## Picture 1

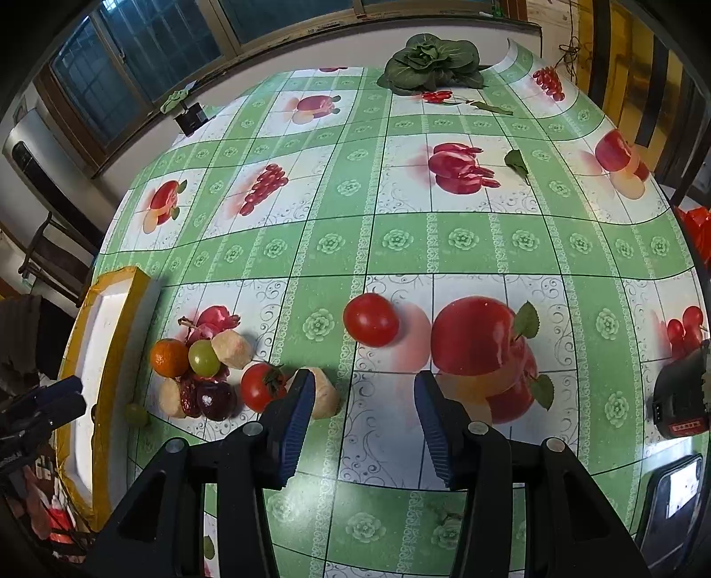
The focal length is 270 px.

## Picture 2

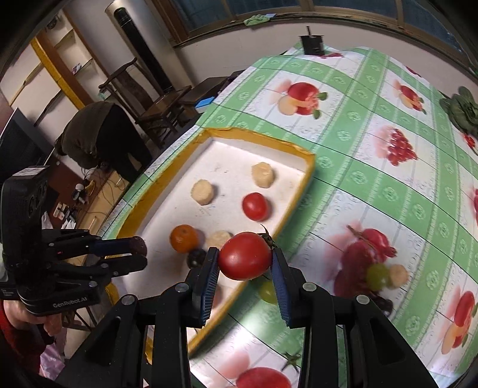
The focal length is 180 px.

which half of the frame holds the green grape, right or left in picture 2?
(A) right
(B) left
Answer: (A)
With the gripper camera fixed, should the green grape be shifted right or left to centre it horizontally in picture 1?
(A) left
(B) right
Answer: (B)
